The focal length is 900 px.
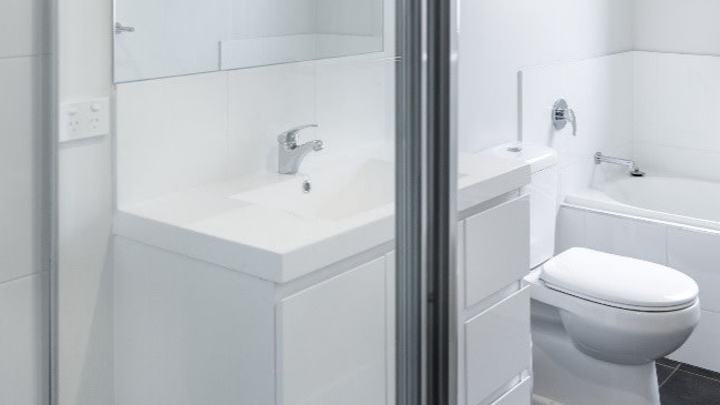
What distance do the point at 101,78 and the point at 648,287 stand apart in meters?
1.82

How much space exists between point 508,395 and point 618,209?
122 cm

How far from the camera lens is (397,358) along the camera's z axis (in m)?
1.23

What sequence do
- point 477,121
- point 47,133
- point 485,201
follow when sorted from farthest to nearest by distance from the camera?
point 477,121 → point 485,201 → point 47,133

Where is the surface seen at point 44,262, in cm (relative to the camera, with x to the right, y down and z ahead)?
(-39, 7, 116)

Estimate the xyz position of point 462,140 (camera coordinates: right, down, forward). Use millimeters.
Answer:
(314, -191, 2706)

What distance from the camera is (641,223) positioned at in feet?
10.2

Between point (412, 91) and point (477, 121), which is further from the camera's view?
point (477, 121)

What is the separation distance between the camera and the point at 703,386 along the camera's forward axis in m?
2.92

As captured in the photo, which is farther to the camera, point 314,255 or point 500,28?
point 500,28

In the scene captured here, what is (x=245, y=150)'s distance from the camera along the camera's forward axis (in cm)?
120

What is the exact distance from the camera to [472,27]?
108 inches

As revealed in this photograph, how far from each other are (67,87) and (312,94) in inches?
12.3

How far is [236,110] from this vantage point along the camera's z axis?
1202 millimetres

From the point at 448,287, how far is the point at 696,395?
6.40ft

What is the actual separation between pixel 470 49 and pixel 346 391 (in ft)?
5.59

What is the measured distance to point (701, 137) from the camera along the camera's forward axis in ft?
11.8

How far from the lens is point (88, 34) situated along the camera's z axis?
116 centimetres

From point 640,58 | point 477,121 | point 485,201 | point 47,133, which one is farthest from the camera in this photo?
point 640,58

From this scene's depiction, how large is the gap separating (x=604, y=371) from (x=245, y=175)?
5.82ft

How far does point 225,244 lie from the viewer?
1.19m

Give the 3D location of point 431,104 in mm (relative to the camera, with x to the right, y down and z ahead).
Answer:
(95, -130, 1173)

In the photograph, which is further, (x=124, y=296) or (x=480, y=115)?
(x=480, y=115)
